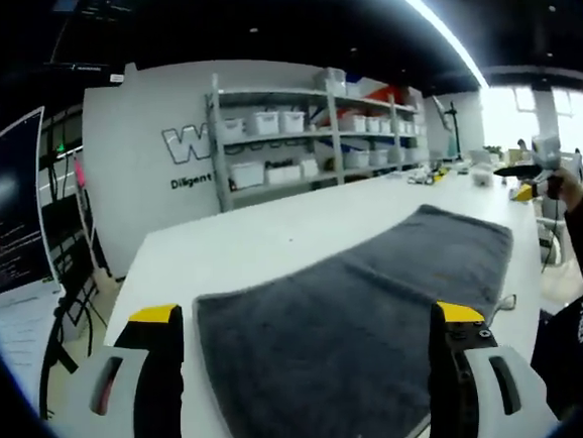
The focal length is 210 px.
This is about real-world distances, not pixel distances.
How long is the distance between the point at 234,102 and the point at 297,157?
1240mm

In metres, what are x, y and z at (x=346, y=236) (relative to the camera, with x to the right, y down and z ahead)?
(0.145, 0.047, 0.553)

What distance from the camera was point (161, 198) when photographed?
7.307 feet

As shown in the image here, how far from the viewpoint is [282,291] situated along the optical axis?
13.95 inches

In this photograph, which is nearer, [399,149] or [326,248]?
[326,248]

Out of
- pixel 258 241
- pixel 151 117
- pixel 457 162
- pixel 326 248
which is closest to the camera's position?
pixel 326 248

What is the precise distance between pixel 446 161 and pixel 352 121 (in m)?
1.592

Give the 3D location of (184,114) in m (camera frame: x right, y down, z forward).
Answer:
(-1.354, -1.276, 2.190)

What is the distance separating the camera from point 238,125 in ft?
7.025

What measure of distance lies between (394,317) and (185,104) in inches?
113.50

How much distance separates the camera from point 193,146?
2.331 meters

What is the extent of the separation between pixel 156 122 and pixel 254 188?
59.38 inches

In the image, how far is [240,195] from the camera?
222.7 centimetres

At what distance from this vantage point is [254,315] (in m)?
0.295

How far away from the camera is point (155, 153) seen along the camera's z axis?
2.098 m

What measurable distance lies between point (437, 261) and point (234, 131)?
7.408ft

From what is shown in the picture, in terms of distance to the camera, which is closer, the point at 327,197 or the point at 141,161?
the point at 327,197

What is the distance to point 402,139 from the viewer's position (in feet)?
13.295

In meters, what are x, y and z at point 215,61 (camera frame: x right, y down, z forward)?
(-1.080, -2.135, 2.203)

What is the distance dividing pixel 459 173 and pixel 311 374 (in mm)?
1783

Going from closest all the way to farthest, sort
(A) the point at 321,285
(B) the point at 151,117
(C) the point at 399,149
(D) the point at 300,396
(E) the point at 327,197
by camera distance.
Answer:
1. (D) the point at 300,396
2. (A) the point at 321,285
3. (E) the point at 327,197
4. (B) the point at 151,117
5. (C) the point at 399,149

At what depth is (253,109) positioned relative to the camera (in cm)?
257.4

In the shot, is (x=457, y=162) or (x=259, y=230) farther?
(x=457, y=162)
